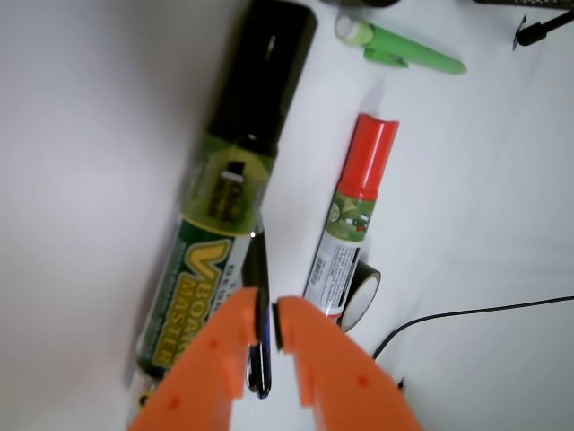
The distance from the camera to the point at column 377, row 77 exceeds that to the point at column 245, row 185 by 0.06 m.
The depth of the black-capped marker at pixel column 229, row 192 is 0.07 m.
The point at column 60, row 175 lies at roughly 0.06 m from the camera.
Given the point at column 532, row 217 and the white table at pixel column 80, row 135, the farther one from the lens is the point at column 532, row 217.
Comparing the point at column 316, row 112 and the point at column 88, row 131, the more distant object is the point at column 316, row 112.
